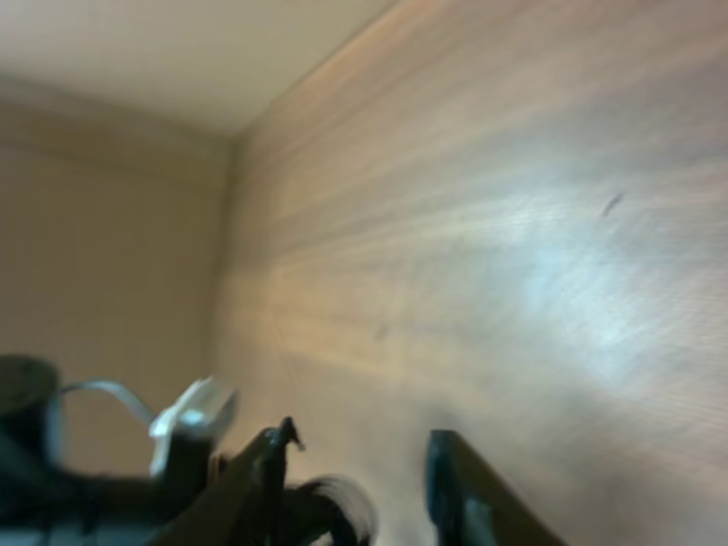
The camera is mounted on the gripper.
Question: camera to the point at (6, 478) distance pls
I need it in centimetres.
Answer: 23.6 cm or so.

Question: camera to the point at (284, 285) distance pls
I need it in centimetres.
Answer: 66.6 cm or so.

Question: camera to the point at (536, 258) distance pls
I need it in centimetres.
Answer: 31.2 cm or so.

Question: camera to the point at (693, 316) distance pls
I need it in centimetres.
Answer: 23.0 cm or so.

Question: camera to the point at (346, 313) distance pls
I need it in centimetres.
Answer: 51.2 cm or so.

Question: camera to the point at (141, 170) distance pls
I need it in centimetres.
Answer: 92.0 cm or so.

